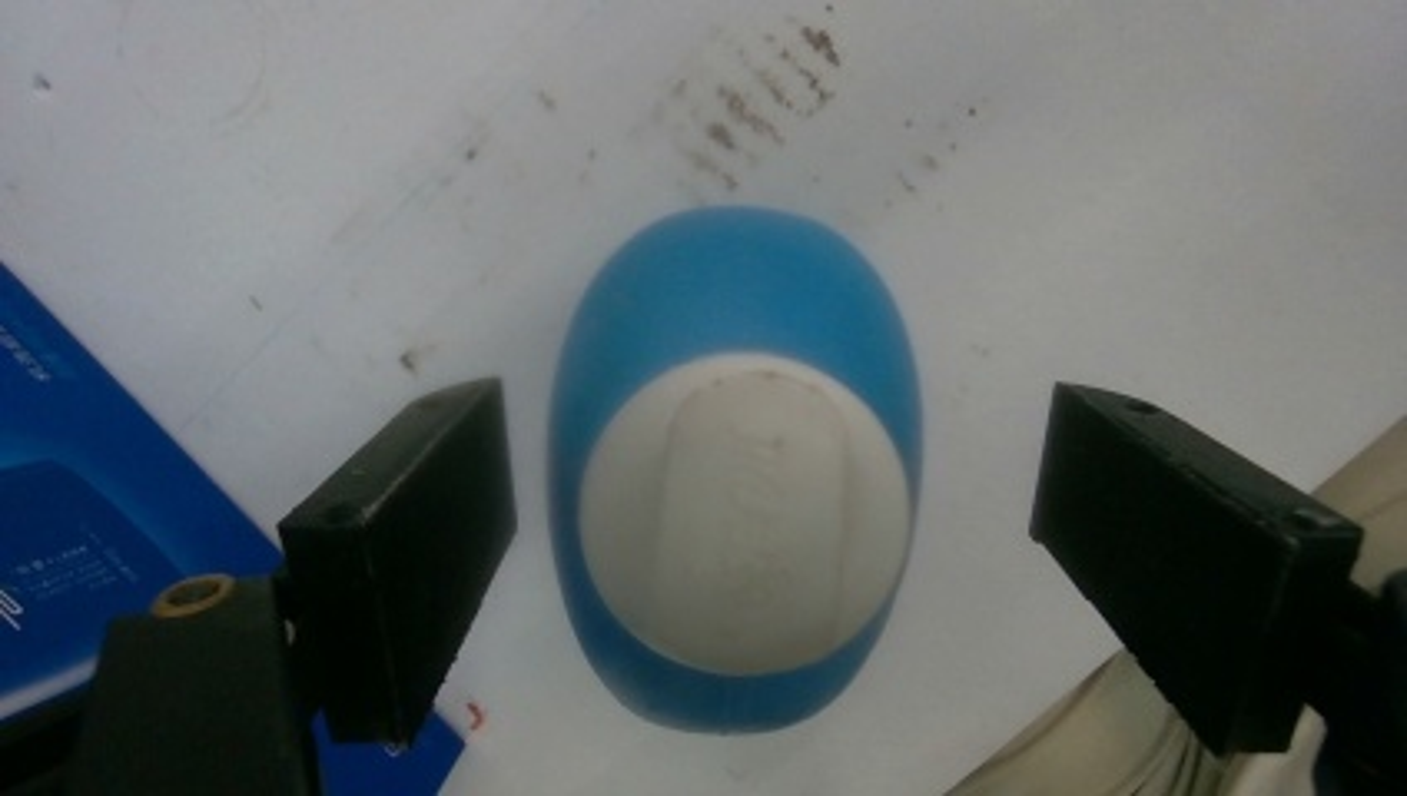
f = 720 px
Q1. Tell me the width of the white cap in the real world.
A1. 3.1 cm

